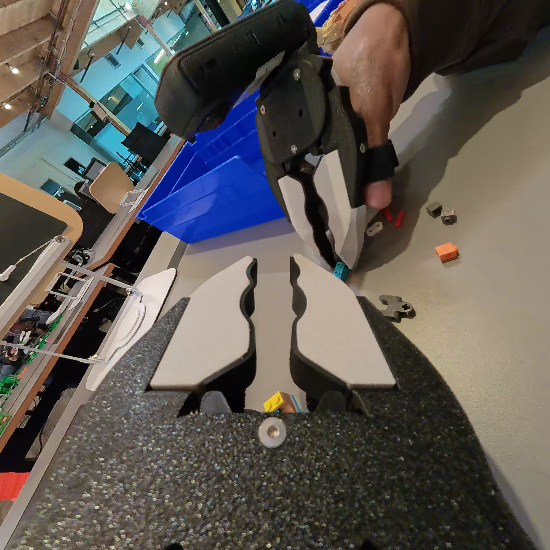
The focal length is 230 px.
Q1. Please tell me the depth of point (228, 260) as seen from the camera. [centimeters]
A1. approx. 34.7 cm

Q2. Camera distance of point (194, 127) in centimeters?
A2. approx. 12.8 cm

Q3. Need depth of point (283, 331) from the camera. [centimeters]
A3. approx. 21.7 cm

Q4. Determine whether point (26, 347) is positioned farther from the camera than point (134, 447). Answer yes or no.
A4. yes

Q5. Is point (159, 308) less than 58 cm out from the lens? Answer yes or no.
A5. yes

